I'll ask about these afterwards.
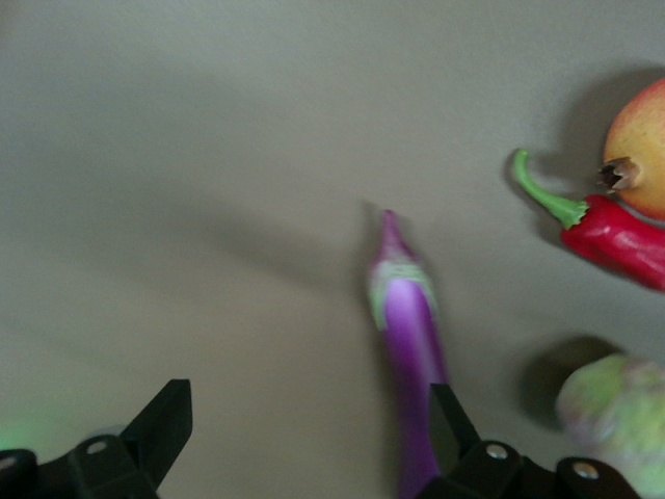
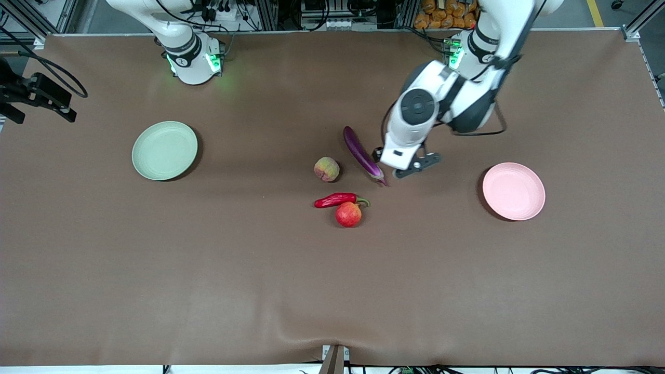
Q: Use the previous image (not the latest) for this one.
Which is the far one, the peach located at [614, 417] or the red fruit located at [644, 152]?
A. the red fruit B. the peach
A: B.
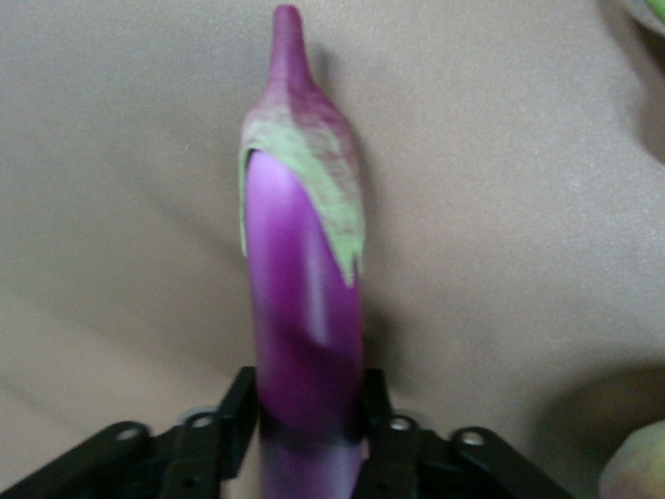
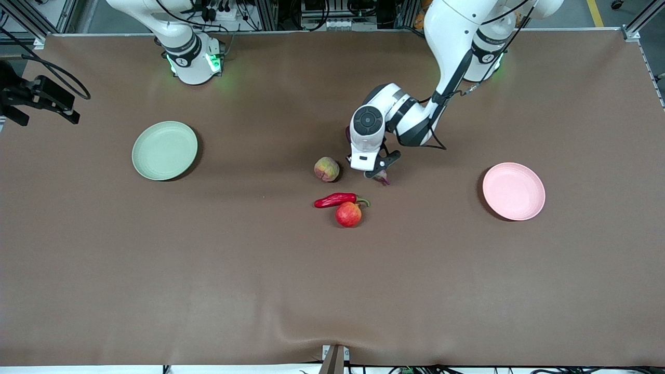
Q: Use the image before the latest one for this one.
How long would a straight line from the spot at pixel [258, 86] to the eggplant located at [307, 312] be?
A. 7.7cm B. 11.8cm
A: A.
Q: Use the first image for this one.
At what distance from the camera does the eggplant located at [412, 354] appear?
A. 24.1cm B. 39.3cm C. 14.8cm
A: A.
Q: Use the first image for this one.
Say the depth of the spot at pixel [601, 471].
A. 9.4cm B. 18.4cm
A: A.
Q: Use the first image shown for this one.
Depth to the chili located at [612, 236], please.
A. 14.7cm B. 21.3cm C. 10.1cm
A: B.
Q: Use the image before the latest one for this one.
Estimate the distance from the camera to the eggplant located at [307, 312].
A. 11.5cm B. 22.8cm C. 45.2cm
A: A.
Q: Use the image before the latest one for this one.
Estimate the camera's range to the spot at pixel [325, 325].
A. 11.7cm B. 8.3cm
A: A.
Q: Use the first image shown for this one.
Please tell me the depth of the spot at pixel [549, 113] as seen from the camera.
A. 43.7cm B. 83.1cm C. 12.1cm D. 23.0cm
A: D.
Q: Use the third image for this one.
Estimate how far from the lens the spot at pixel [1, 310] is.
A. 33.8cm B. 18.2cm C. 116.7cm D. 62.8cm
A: B.
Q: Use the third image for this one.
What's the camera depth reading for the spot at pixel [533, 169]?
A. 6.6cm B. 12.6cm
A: B.
